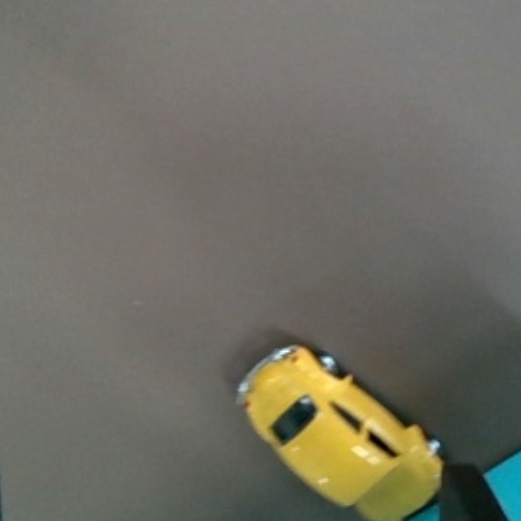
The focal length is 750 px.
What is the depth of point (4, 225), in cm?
34.0
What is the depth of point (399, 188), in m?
0.32
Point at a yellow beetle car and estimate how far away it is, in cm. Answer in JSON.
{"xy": [372, 463], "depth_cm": 32.8}
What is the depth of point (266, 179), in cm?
32.6
